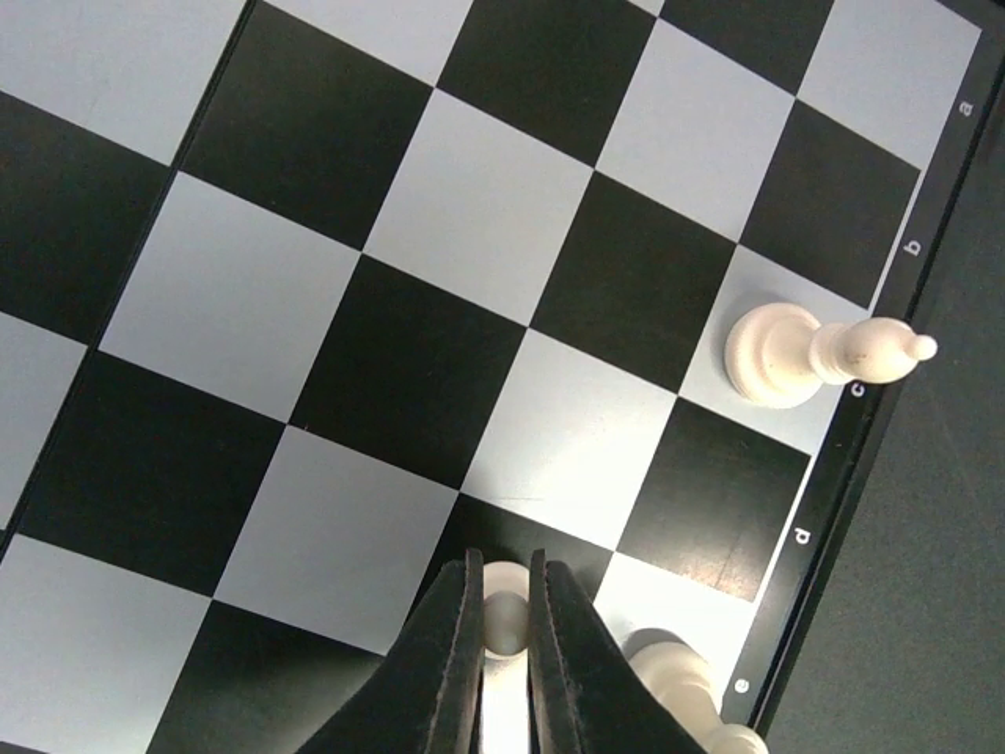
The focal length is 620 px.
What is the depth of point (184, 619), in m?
0.099
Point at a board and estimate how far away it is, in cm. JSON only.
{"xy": [379, 283], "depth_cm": 10.3}
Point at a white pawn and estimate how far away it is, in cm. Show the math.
Location: (782, 354)
Edges: (726, 355), (933, 355)
Apparent size = 933 - 726 = 207 px
Physical size ~ 3.3 cm
Distance from the camera = focal length * physical size / apparent size = 620 * 3.3 / 207 = 9.9 cm
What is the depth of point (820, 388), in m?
0.118
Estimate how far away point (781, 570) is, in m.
0.118
